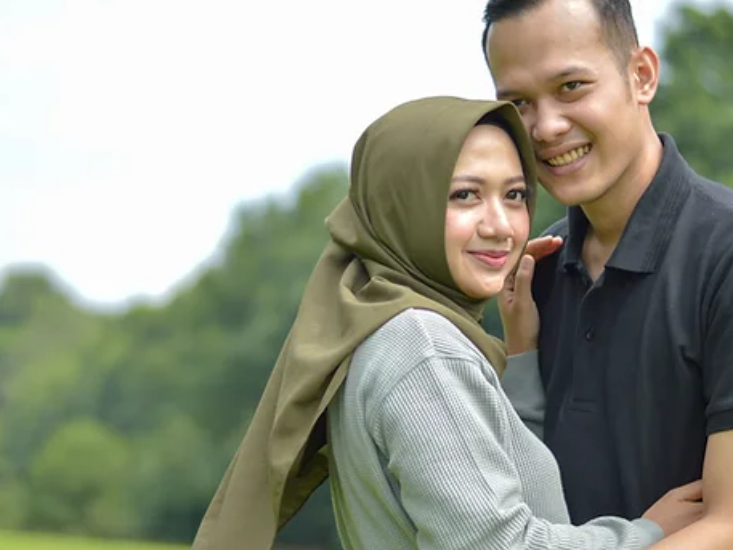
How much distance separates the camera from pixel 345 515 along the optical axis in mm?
3203

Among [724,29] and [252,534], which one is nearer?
[252,534]

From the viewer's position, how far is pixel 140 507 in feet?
151

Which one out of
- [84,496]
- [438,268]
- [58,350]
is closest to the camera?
[438,268]

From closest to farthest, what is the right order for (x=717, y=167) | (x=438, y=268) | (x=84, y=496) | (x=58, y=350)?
1. (x=438, y=268)
2. (x=717, y=167)
3. (x=84, y=496)
4. (x=58, y=350)

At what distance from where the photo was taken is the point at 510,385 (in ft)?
11.6

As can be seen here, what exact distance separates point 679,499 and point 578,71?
3.24 ft

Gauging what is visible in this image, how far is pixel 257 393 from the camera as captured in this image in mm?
45814

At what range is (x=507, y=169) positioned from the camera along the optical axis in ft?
10.5

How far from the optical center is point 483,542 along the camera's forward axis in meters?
2.80

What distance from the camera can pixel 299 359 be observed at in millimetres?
3063

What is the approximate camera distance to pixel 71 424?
51705 millimetres

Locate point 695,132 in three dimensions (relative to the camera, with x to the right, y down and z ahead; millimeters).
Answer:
(8952, -3889, 38874)

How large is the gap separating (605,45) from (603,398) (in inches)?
32.1

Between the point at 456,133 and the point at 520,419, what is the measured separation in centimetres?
71

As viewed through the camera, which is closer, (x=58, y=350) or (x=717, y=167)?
(x=717, y=167)

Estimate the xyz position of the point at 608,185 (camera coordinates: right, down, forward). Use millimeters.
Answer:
(565, -210, 3327)

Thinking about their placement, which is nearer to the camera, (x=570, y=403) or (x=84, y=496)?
(x=570, y=403)

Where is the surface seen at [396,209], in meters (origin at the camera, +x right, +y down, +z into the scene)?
(0.07, -0.15, 3.14)

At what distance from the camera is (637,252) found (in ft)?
10.7

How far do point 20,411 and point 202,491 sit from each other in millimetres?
15087

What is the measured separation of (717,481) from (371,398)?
29.6 inches

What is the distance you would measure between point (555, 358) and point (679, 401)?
0.44 metres
